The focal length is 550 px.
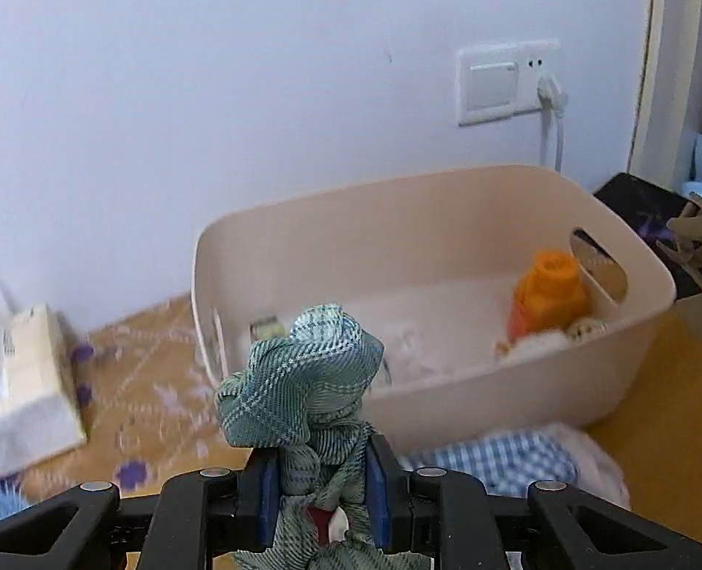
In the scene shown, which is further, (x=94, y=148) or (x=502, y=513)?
(x=94, y=148)

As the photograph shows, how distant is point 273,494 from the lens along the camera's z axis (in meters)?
0.109

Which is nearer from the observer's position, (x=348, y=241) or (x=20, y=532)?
(x=20, y=532)

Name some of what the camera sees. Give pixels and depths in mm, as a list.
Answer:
- green scrunchie (304,380): 123 mm
- beige bin (604,365): 285 mm

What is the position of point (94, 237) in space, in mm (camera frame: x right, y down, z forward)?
(-209, -42, 417)

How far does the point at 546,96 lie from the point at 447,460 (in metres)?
0.499

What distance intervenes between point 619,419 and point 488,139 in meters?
0.359

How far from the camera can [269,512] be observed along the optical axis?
103mm

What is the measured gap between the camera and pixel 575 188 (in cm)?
39.9

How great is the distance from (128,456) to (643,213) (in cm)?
70.8

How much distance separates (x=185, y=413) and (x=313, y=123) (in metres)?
0.270

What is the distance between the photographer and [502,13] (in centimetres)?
52.4

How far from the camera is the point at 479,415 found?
0.268 m

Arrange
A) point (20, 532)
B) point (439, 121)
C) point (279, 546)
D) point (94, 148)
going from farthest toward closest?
point (439, 121), point (94, 148), point (279, 546), point (20, 532)

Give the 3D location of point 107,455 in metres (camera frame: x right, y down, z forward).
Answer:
(-0.171, 0.117, 0.348)

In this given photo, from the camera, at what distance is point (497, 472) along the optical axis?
244mm

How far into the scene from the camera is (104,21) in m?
0.332

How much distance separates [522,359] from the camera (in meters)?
0.253
